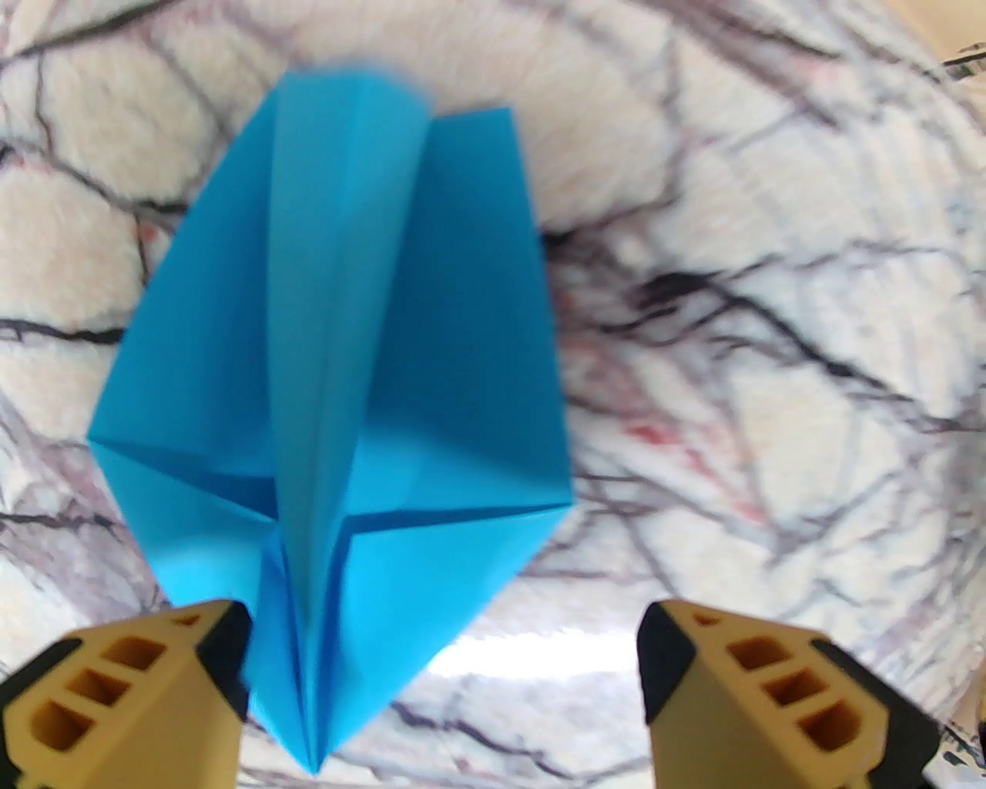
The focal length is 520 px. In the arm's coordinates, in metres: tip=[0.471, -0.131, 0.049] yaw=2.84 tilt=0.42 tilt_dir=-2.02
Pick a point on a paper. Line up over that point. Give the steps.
Paper: at (357, 513)
Going straight down, the gripper lands at: (412, 562)
Gap right in the image: about -0.012 m
Gap up in the image: about 0.012 m
Image right, in the arm's axes = (cos(yaw), sin(yaw)) = (cos(2.84), sin(2.84)) = (-0.955, 0.297)
Image up, in the arm's axes = (-sin(yaw), cos(yaw)) = (-0.297, -0.955)
Move = gap right * image right + gap up * image up = -0.012 * (-0.955, 0.297) + 0.012 * (-0.297, -0.955) = (0.008, -0.015) m
Target = tip + move = (0.471, -0.131) + (0.008, -0.015) = (0.479, -0.146) m
Distance to move = sqrt(0.008^2 + (-0.015)^2) = 0.017 m
Lined up to begin with (within 0.02 m)? 0.017 < 0.02, so yes
